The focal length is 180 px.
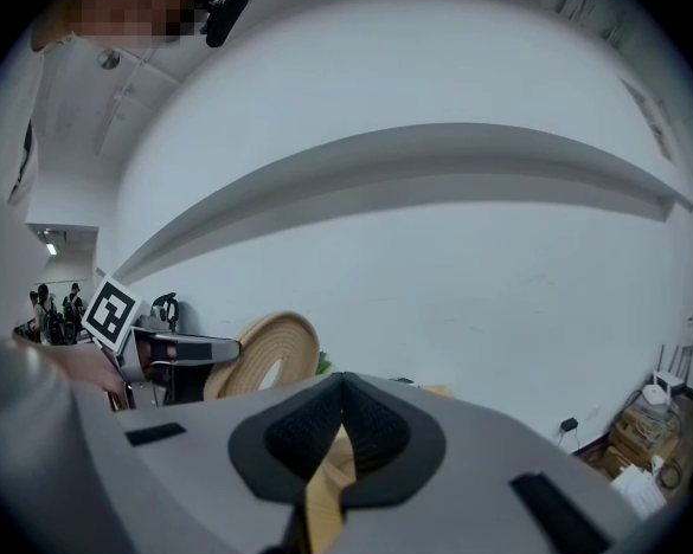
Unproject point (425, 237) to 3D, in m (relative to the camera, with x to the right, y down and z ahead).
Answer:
(0.243, -0.123, 0.521)

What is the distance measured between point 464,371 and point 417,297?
0.306 meters

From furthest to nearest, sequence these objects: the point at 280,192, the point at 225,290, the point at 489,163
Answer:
the point at 225,290 > the point at 280,192 > the point at 489,163

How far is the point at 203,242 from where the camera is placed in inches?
31.08

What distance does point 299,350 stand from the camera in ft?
0.902

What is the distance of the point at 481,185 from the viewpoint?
46.9 centimetres

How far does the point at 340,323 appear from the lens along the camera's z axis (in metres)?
0.596

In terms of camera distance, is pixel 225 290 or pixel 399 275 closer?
pixel 399 275

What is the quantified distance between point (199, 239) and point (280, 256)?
1.900 feet

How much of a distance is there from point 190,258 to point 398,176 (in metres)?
1.130

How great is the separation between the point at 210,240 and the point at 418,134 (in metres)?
0.983

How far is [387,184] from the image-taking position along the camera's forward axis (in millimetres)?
544

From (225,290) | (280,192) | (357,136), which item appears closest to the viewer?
(357,136)

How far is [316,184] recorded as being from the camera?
0.604 metres

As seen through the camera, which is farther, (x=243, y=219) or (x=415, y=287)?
(x=243, y=219)

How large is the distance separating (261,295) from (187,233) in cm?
69.8

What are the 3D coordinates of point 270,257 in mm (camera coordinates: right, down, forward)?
(-296, -78, 665)

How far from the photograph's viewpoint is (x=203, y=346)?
6.05 inches

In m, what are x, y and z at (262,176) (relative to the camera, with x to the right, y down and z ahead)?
(-0.279, -0.339, 0.525)

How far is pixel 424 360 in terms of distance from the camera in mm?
525

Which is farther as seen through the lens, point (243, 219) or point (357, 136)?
point (243, 219)

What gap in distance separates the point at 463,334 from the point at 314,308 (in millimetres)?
506

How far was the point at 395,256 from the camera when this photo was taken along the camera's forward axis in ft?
1.789
